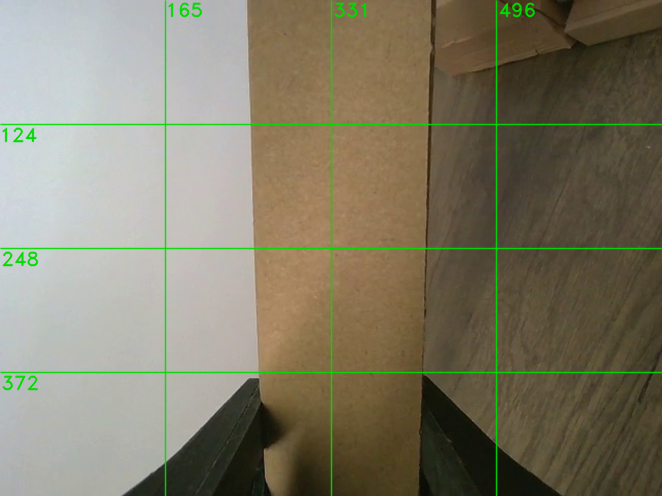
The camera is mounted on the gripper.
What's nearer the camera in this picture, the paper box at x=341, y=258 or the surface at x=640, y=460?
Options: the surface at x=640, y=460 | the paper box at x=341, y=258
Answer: the paper box at x=341, y=258
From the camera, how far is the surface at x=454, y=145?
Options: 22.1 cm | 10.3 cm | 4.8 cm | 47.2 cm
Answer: 47.2 cm
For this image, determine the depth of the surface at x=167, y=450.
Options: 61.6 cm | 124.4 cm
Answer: 61.6 cm
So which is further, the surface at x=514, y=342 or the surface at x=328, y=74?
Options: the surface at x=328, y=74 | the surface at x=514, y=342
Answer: the surface at x=514, y=342
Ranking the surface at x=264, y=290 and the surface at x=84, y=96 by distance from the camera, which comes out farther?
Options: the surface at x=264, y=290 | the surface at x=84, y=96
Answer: the surface at x=84, y=96
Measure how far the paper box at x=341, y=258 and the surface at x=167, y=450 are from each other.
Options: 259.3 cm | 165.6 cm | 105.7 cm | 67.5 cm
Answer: 67.5 cm
